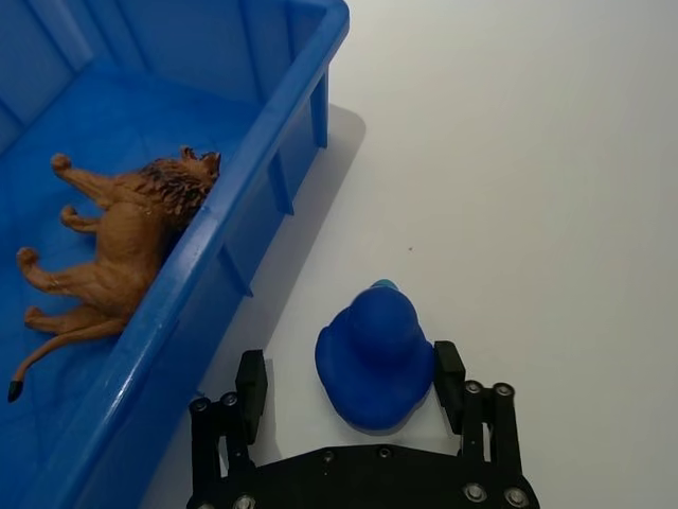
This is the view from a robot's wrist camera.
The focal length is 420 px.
The blue duck at x=377, y=334 is how far from the camera, in centimeters?
=> 14.9 cm
i wonder if the blue duck at x=377, y=334 is wider than 2 cm
Answer yes or no.
=> yes
